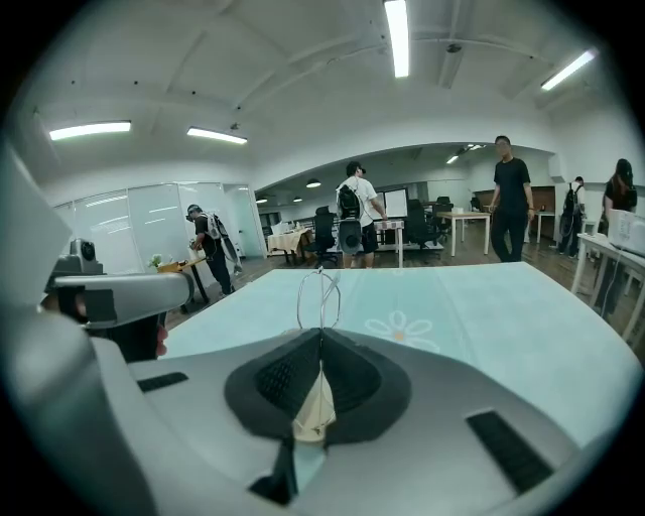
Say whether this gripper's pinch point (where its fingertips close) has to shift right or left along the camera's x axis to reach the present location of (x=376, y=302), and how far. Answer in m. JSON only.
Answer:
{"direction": "right", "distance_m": 0.152}

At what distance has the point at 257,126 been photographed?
2914 mm

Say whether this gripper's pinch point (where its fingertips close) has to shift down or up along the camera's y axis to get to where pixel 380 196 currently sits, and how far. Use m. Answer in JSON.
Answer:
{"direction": "up", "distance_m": 1.017}

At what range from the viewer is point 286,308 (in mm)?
420

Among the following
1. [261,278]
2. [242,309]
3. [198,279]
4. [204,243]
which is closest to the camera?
[242,309]

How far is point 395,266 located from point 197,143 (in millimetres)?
4951

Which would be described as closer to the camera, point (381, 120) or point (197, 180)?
point (381, 120)

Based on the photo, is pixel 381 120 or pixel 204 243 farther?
pixel 381 120

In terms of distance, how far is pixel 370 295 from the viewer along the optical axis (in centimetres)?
41.1

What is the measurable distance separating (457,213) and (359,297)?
305.0cm

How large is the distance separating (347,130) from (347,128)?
0.151 feet

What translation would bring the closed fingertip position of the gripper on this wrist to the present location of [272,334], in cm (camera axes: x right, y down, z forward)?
(-10.6, 12.8, 21.6)

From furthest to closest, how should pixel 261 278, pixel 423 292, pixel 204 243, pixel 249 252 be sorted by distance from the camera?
pixel 249 252, pixel 204 243, pixel 261 278, pixel 423 292

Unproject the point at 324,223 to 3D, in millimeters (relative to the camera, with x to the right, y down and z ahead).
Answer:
(57, -633, 2869)

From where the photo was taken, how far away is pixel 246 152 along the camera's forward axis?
12.294 feet

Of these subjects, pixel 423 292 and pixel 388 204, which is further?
pixel 388 204

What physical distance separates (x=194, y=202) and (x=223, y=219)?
84.2cm

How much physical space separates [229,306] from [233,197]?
4.385 meters

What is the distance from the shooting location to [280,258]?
4077 millimetres

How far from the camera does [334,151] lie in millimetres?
2902

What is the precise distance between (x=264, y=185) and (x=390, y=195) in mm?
3435

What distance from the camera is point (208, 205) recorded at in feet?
9.846

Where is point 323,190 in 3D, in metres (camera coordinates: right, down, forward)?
(0.072, -2.379, 5.276)

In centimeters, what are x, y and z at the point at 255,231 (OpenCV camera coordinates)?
(-193.7, -73.7, 425.5)

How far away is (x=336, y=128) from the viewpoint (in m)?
2.691

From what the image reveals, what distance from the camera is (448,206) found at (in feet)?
8.871

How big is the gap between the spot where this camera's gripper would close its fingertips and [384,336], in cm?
22.7
